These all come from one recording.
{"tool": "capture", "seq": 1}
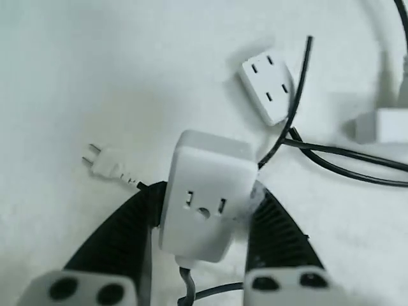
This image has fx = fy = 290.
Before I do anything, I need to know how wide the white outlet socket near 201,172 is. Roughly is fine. About 35 millimeters.
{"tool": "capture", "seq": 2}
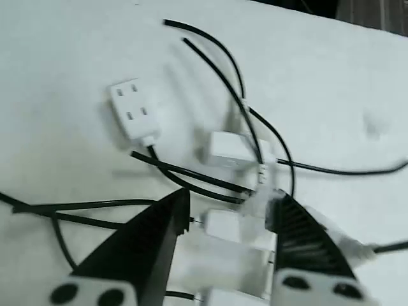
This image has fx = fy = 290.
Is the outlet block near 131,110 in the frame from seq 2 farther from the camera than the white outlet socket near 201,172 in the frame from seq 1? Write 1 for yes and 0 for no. 1
